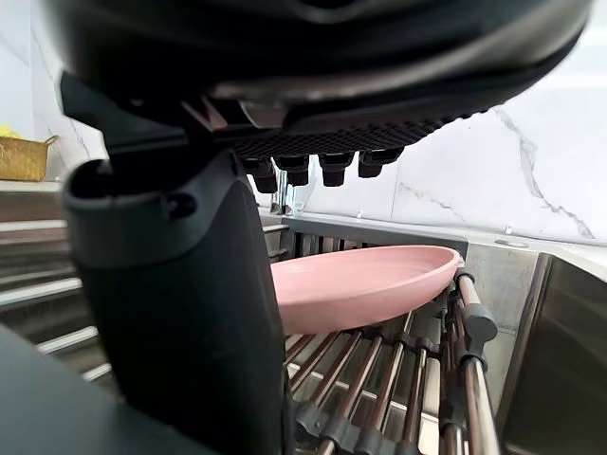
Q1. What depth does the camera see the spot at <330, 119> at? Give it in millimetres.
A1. about 61 millimetres

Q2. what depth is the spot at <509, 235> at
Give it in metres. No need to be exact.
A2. about 0.41 metres

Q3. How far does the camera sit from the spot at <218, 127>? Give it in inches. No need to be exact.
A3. about 2 inches

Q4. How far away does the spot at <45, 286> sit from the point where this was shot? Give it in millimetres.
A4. about 206 millimetres

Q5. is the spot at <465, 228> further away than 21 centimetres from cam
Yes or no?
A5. yes

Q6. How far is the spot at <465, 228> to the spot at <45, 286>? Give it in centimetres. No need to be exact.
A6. about 49 centimetres

